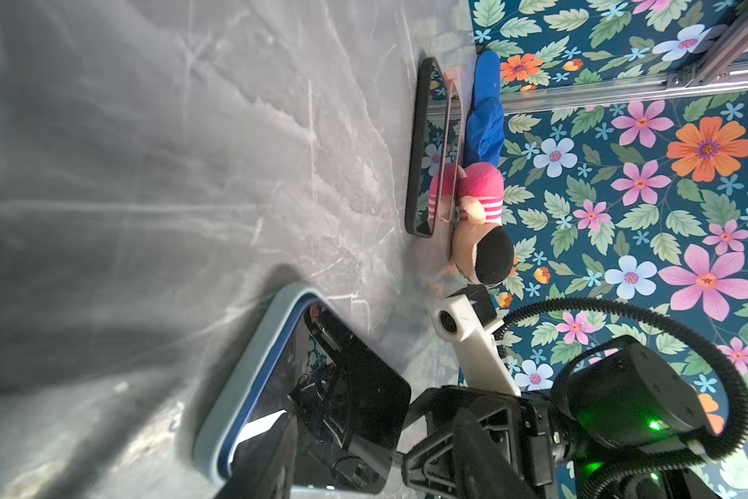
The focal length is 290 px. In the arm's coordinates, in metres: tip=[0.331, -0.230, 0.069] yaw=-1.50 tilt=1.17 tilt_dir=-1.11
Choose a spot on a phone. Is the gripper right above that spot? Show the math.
Phone: at (309, 378)
Where the gripper would land: (265, 395)
Error right in the picture ≈ 0.022 m
Error up in the picture ≈ -0.003 m
Picture right, in the arm's axes = (cos(yaw), sin(yaw)) = (cos(-1.50), sin(-1.50)) = (0.071, -0.997)
Picture up, in the arm's axes = (-sin(yaw), cos(yaw)) = (0.997, 0.071)
Move = error right × picture right + error up × picture up = 0.022 × (0.071, -0.997) + (-0.003) × (0.997, 0.071) = (-0.001, -0.022) m
Goal = tip + move = (0.331, -0.230) + (-0.001, -0.022) = (0.330, -0.252) m
Distance to move = √((-0.001)² + (-0.022)²) = 0.022 m
Lined up (within 0.02 m)? 0.022 ≥ 0.02, so no
